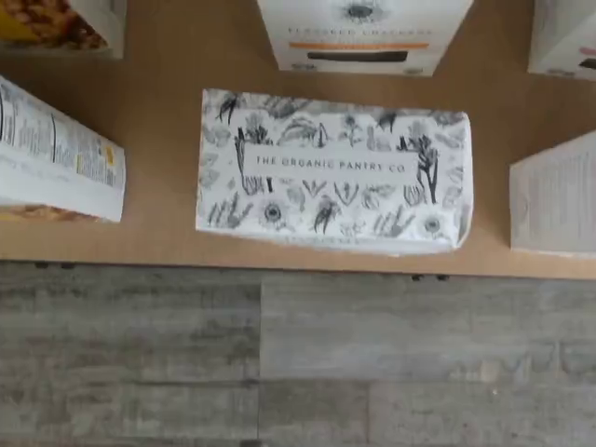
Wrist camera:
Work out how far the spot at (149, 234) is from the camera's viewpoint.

43.6 cm

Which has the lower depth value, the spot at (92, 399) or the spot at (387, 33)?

the spot at (387, 33)

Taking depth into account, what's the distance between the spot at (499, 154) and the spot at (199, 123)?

23.2 cm

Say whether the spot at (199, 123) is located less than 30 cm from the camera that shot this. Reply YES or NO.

NO

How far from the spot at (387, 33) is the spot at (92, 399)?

39.5 cm

